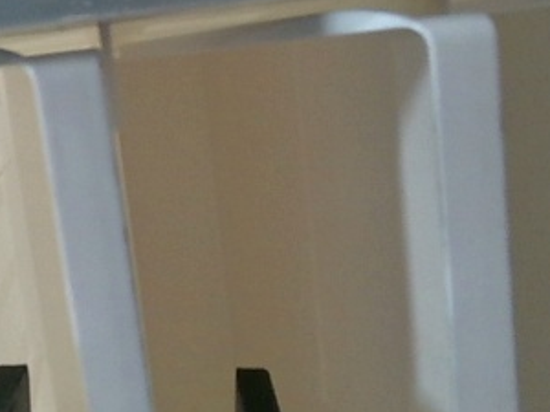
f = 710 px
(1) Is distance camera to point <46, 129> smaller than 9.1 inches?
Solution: yes
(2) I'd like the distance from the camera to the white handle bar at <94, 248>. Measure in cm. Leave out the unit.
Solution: 12.1
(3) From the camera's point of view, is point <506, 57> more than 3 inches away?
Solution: yes
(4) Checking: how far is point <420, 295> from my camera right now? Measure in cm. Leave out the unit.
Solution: 15.1
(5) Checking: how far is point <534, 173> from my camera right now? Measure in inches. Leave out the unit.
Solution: 7.4
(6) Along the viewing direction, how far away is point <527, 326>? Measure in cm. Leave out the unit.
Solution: 20.8
